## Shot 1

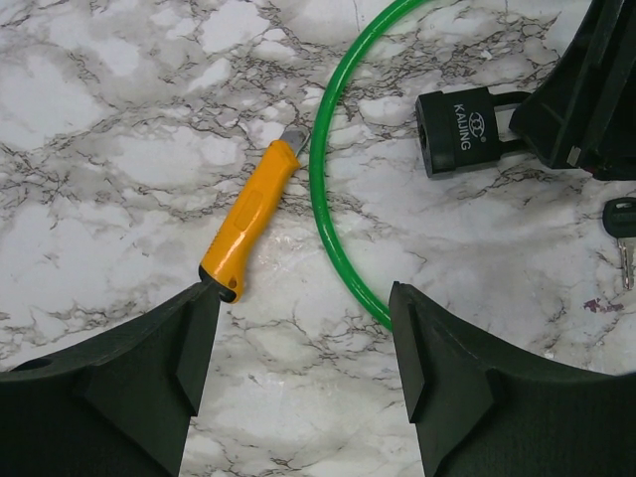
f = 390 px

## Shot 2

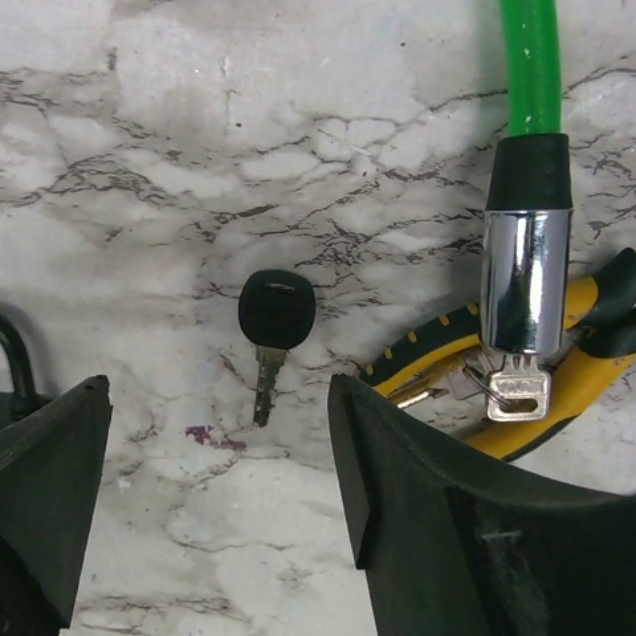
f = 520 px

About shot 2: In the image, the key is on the right.
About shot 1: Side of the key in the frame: right.
